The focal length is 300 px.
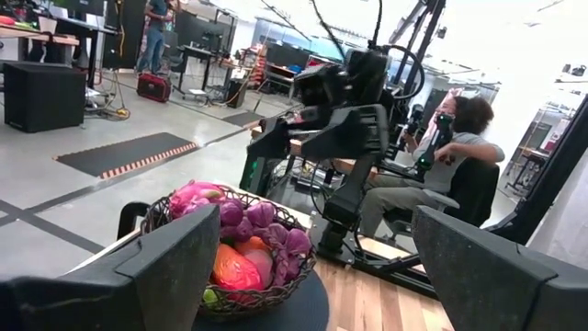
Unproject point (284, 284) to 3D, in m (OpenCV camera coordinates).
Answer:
(-0.020, 0.199, 0.508)

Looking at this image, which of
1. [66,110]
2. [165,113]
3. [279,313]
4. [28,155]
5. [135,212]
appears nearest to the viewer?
[279,313]

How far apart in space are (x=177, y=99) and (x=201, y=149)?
2.409 meters

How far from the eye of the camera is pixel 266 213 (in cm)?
55.1

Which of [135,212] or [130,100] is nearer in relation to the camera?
[135,212]

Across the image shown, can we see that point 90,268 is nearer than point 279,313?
Yes

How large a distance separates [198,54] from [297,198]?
12.959 feet

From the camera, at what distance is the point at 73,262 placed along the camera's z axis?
154.3 centimetres

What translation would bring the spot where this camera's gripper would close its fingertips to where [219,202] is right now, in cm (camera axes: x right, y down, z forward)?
(-14.5, 4.2, 41.5)

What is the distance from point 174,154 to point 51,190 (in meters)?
1.272

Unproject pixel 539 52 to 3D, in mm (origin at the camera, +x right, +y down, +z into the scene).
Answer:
(3436, -1620, 4139)

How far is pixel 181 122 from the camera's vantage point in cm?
431.1

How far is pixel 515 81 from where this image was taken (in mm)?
4323

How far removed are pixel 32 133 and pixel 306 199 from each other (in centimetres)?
260.4

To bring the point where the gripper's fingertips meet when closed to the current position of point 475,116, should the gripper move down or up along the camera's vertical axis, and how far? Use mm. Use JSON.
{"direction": "up", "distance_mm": 351}

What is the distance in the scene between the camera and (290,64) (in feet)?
18.075

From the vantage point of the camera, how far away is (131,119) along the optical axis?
383.4 cm

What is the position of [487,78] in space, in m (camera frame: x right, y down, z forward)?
(2.924, -1.363, 4.493)

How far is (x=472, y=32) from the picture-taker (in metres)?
4.419

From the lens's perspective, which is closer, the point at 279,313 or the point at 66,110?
the point at 279,313

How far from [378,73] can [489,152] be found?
1851 mm

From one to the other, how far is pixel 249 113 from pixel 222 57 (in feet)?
3.699

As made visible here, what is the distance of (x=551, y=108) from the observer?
168.33 inches

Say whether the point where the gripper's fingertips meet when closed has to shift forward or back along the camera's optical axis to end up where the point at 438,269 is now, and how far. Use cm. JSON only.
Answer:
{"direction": "back", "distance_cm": 2.0}

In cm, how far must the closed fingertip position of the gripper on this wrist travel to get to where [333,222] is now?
63.1

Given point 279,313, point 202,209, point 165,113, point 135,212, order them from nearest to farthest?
point 202,209 → point 279,313 → point 135,212 → point 165,113

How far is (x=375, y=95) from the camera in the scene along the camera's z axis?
38.9cm
